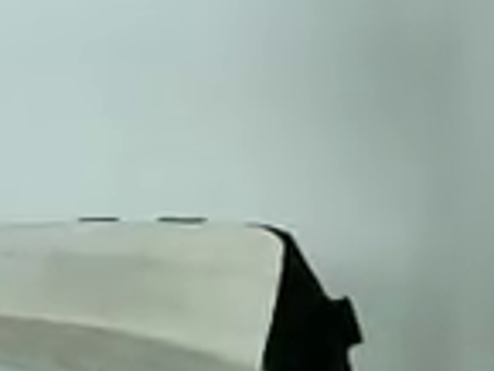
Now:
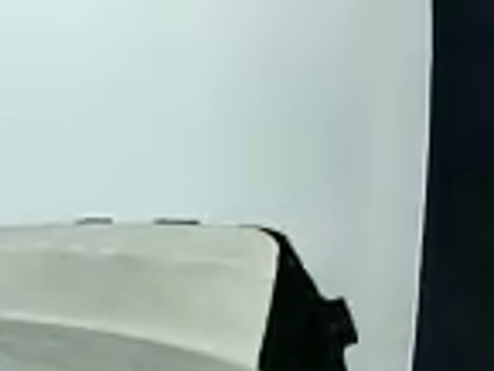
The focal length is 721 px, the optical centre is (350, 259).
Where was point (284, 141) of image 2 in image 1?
[347, 84]
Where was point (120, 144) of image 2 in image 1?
[106, 105]
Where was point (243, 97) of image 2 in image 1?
[282, 23]
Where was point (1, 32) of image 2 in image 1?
out of view
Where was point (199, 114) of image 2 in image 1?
[218, 52]
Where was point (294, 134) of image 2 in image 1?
[362, 73]
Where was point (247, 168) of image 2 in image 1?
[294, 127]
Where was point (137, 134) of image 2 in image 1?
[130, 89]
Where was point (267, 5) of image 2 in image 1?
out of view
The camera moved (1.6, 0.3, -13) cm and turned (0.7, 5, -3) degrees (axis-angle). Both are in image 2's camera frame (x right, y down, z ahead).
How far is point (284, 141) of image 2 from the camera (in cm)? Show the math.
Same point in image 1: (347, 84)
Lens distortion: small
With the camera's turn undone = (347, 84) rotated by (-0.7, -5, 3) degrees = (293, 91)
Disparity in y = 91 - 141 = -50 px
Pixels from centre = 91 - 259 = -168 px
Depth = (focal length * move down - pixels from centre * move ahead) / disparity = (721 * 0.3 - (-168) * (-13)) / (-50) = (216.3 - 2184) / (-50) = -1967.7 / (-50) = 39.4 cm
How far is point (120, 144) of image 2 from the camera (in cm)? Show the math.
Same point in image 1: (106, 105)
Lens distortion: too large to triangulate
Depth by eye ≈ 37.4 cm
